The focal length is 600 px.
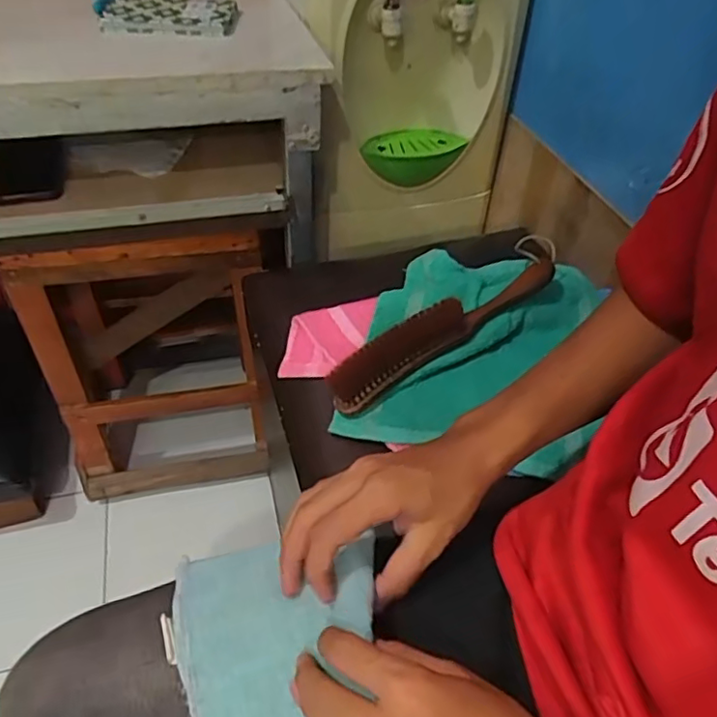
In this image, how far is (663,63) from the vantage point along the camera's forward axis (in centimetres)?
79.3

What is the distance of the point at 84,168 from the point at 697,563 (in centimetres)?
82.0

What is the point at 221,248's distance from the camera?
2.768ft

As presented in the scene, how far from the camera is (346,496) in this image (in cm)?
36.0

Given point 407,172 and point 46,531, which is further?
point 46,531

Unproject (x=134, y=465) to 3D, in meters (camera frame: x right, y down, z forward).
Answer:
(-0.439, 0.210, 1.175)

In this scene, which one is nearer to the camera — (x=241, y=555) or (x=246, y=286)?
(x=241, y=555)

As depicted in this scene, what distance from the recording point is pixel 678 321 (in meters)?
0.368

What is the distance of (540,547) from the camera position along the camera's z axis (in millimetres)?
365

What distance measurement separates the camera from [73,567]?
3.382 ft

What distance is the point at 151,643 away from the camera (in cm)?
38.2

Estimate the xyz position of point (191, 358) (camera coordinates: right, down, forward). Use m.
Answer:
(-0.393, 0.001, 1.413)

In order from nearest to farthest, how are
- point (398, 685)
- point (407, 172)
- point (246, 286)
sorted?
point (398, 685) < point (246, 286) < point (407, 172)

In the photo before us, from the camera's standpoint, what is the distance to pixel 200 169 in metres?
0.811

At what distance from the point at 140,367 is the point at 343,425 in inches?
36.45

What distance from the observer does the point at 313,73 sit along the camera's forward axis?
65.9 centimetres

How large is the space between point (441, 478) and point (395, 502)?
34mm

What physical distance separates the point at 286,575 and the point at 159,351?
111.7cm

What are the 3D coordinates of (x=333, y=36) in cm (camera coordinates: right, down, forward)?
(-3.2, -42.5, 79.0)

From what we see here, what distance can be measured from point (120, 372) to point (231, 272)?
55.9 cm

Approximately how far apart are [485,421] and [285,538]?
14.7cm

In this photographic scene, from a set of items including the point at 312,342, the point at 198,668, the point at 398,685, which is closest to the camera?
the point at 398,685

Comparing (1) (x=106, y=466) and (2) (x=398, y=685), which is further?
(1) (x=106, y=466)
